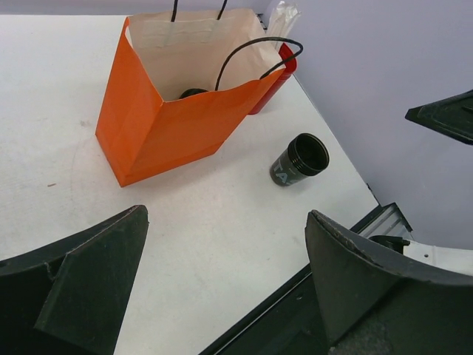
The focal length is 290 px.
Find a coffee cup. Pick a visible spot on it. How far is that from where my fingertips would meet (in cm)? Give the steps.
Where the fingertips would meet: pixel (225, 214), depth ≈ 14.9 cm
Coffee cup: pixel (295, 161), depth ≈ 58.6 cm
Ahead = object depth - fingertip depth = 58.6 - 14.9 = 43.7 cm
Right of the fingertips ≈ 12.8 cm
Down from the fingertips ≈ -5.6 cm
Distance = sqrt(ahead^2 + right^2 + down^2) = sqrt(43.7^2 + 12.8^2 + (-5.6)^2) = 45.9 cm
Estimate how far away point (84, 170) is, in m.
0.491
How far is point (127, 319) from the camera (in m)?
0.432
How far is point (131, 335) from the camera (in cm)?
42.6
